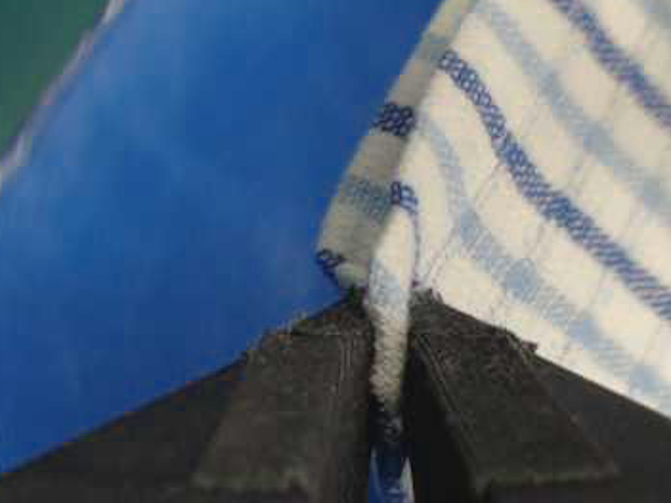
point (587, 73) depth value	22 cm
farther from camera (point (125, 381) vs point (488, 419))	point (125, 381)
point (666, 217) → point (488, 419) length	13 cm
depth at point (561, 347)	21 cm
